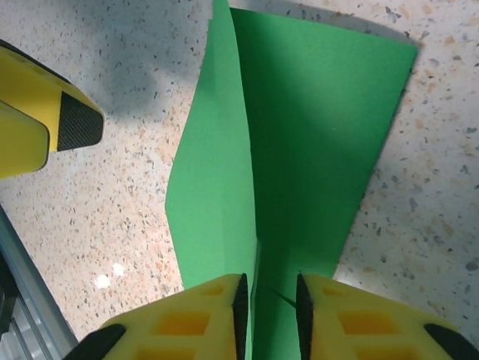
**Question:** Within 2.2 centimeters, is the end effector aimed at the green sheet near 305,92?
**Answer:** No

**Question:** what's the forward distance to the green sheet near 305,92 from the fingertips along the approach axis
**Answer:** Around 54 millimeters to go.

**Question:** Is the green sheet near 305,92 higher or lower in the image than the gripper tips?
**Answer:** The green sheet near 305,92 is higher in the image.

